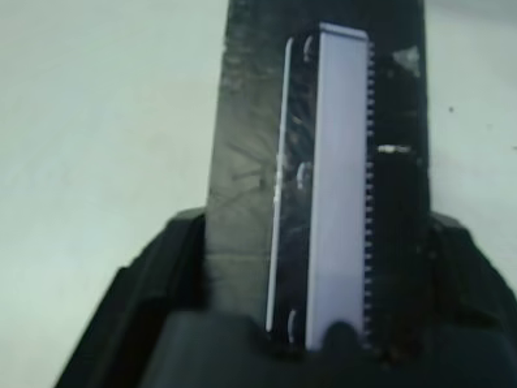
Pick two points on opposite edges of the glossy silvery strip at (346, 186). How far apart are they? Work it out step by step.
True size ≈ 1.3 cm
Edges: (313, 186), (365, 187)
Size in pixels = √((365 − 313)² + (187 − 186)²) = 52 px
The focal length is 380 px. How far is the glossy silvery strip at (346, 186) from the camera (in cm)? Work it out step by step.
Distance from the camera = focal length × true size ÷ size in pixels = 380 × 1.3 ÷ 52 = 9.5 cm
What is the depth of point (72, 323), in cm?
10.2
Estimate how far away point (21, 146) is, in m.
0.117
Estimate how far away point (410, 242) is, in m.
0.092
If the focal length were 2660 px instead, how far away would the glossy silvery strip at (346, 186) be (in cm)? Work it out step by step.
Distance from the camera = focal length × true size ÷ size in pixels = 2660 × 1.3 ÷ 52 = 66.5 cm
